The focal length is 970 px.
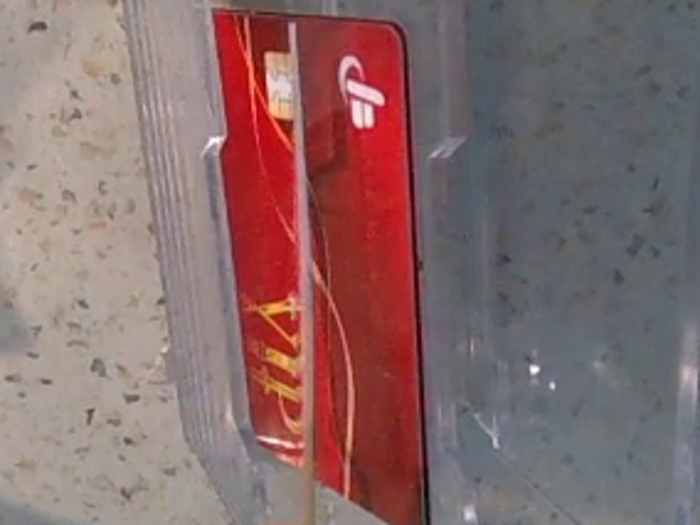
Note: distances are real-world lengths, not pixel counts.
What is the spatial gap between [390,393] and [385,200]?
0.032m

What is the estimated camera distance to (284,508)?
0.217 m

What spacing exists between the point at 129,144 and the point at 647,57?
0.101m

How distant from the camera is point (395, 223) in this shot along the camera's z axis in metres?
0.142

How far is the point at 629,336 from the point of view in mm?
207

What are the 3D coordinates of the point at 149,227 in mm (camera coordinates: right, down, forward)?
(-40, -7, 192)

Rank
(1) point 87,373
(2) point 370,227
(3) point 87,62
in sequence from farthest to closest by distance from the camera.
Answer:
1. (1) point 87,373
2. (3) point 87,62
3. (2) point 370,227

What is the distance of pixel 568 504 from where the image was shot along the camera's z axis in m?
0.222

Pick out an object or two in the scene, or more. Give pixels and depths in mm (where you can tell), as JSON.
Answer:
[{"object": "clear plastic stand", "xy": [592, 240]}, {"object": "thin credit card", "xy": [309, 363], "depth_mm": 160}, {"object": "red credit card", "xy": [358, 262], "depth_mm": 150}]

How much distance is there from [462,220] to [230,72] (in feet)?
0.198

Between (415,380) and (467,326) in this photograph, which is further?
(467,326)

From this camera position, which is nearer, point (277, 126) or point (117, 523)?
point (277, 126)

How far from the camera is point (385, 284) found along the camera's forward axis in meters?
0.147

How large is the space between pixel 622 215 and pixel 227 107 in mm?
85

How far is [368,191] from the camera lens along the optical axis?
0.144m

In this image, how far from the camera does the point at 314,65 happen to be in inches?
5.67

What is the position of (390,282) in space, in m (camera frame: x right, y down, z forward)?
(0.006, 0.003, 0.147)

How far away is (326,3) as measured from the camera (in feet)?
0.502
